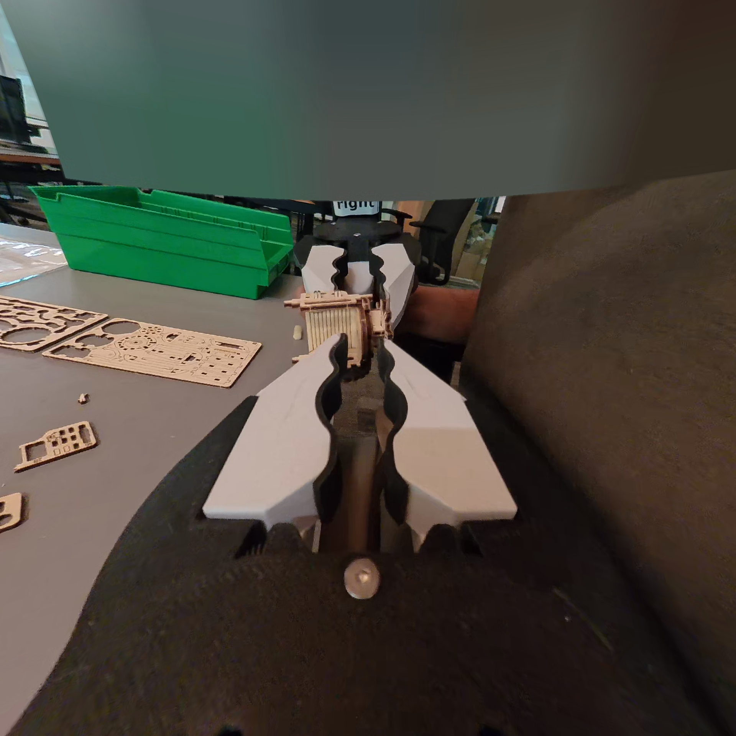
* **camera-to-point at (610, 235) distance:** 0.15 metres.
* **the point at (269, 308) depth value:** 0.46 metres.
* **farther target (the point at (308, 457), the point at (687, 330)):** The point at (687, 330).
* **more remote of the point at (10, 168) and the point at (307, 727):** The point at (10, 168).
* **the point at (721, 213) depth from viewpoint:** 0.11 metres.
